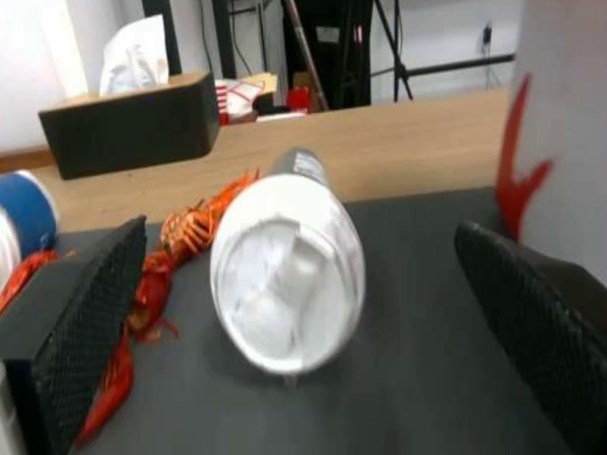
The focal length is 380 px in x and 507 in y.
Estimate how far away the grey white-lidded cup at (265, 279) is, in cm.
20.3
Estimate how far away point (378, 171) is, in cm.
41.2
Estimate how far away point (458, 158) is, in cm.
40.4
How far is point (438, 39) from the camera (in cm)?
235.7
